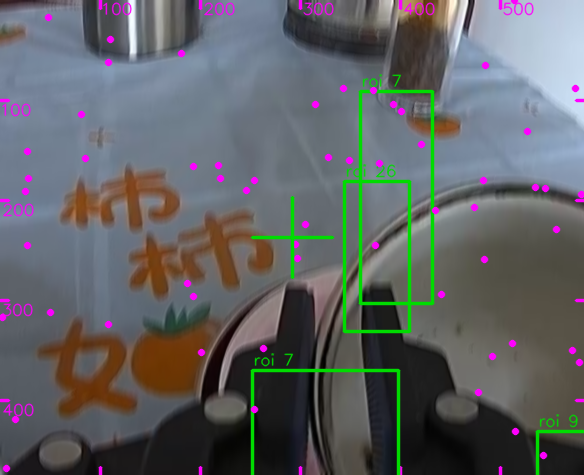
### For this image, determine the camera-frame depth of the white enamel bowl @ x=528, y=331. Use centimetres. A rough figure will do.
15 cm

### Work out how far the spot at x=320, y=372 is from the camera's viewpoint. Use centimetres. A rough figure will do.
11 cm

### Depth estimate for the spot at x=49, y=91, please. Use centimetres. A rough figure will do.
45 cm

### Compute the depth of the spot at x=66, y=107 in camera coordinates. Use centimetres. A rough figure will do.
43 cm

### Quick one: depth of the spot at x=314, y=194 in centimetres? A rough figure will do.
37 cm

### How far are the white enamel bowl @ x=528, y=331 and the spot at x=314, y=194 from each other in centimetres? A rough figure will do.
24 cm

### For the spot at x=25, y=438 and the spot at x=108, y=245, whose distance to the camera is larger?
the spot at x=108, y=245

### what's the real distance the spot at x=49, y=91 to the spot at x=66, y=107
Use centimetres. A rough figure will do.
4 cm

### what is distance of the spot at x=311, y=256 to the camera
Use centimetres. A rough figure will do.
32 cm

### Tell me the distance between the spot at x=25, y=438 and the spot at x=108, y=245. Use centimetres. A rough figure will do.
13 cm

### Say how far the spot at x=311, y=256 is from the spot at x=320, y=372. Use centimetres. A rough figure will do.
22 cm

